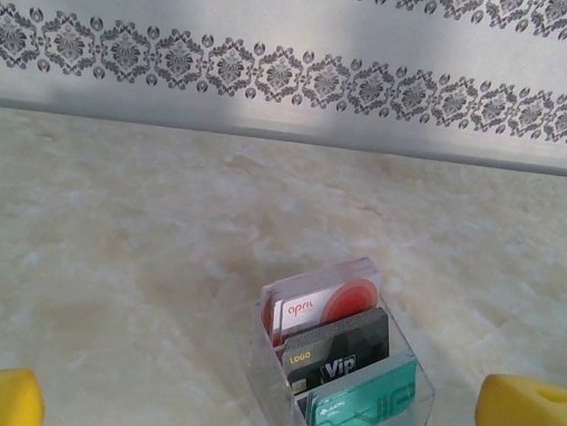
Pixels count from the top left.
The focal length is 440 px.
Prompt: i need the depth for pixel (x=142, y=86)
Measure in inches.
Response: 20.4 in.

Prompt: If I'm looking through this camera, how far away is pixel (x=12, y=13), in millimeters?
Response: 445 mm.

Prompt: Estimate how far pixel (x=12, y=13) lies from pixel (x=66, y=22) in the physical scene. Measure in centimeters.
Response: 5.3 cm.

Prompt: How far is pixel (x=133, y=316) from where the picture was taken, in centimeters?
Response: 33.9 cm.

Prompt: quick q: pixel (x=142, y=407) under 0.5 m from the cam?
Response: Yep.

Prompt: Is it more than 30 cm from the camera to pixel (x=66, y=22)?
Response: Yep.

